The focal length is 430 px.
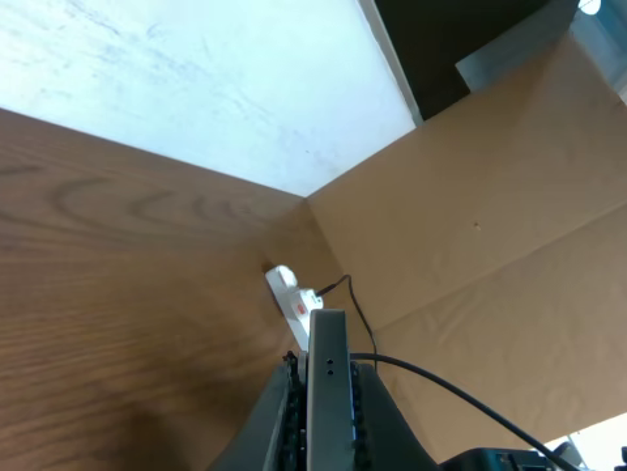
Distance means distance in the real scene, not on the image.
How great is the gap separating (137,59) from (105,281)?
23.8 cm

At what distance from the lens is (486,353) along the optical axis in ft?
3.34

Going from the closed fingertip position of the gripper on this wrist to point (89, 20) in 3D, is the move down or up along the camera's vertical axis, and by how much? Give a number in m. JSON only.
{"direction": "up", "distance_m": 0.227}

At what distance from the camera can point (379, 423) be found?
6.6cm

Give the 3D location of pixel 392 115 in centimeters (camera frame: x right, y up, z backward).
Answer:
(18.3, 27.5, -96.9)

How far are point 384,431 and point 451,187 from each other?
1078 mm

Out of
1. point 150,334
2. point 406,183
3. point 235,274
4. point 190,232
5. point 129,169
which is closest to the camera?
point 150,334

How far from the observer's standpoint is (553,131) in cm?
97.9

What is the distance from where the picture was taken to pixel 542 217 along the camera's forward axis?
3.233ft

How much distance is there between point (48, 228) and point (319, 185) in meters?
0.83

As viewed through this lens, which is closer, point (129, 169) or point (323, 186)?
point (129, 169)

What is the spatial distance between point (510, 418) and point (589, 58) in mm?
872

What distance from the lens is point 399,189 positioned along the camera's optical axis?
112.6 cm

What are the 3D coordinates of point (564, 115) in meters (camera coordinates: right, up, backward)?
(0.598, 0.284, -0.970)

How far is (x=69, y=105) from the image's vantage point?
48.1 cm

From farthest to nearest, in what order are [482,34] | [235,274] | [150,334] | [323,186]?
[323,186] > [482,34] > [235,274] > [150,334]

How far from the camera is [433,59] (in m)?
0.89

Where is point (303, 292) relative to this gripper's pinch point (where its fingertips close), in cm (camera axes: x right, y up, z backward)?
(-2.0, -6.4, -63.9)

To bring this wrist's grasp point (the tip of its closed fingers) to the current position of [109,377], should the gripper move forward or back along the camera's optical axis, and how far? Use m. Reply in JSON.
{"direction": "forward", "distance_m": 0.294}

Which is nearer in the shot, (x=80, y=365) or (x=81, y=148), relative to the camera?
(x=80, y=365)

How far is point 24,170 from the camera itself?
42.6cm

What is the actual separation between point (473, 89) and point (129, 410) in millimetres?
1022

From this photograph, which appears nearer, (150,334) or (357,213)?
(150,334)

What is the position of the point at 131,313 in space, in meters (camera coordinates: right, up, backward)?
(-0.189, -0.081, -0.453)

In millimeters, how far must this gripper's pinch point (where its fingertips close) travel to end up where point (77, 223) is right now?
439

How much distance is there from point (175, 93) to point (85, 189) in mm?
163

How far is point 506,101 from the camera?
1.02 m
